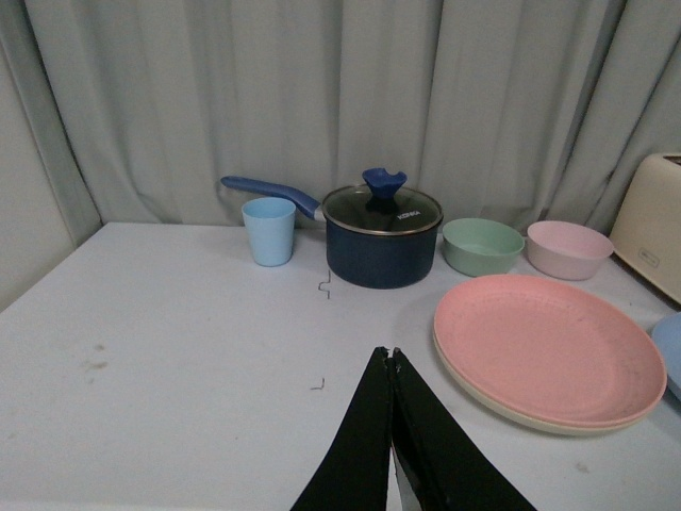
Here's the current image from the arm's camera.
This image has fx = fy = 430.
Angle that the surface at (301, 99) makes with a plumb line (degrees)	4
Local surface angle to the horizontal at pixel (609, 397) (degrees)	16
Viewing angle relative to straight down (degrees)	59
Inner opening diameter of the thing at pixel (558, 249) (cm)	11.3
